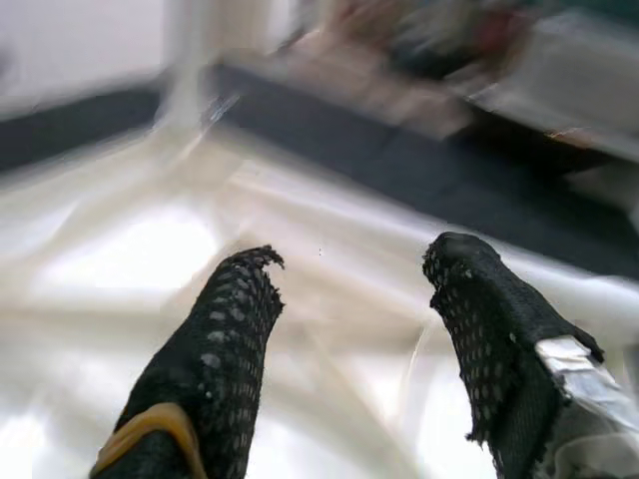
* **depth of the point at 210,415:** 5.9 cm
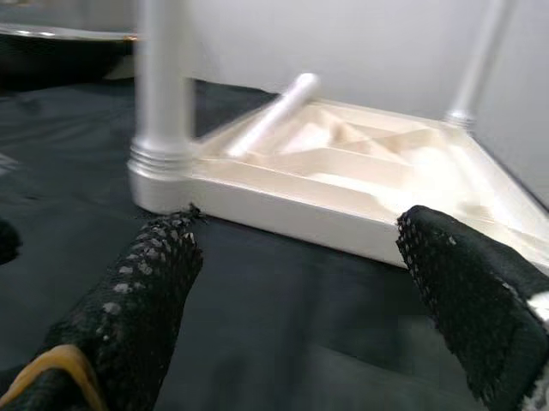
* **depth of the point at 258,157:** 36.4 cm
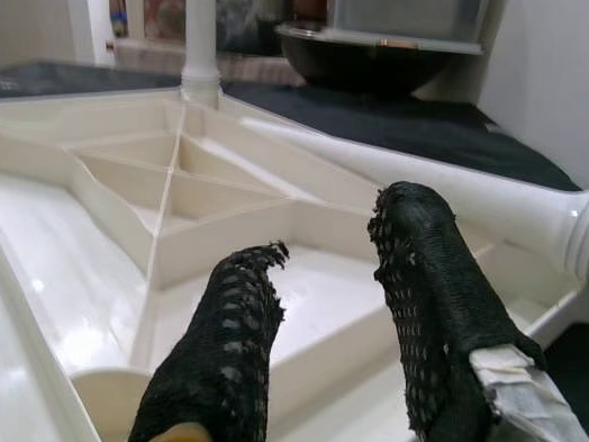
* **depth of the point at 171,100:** 44.3 cm
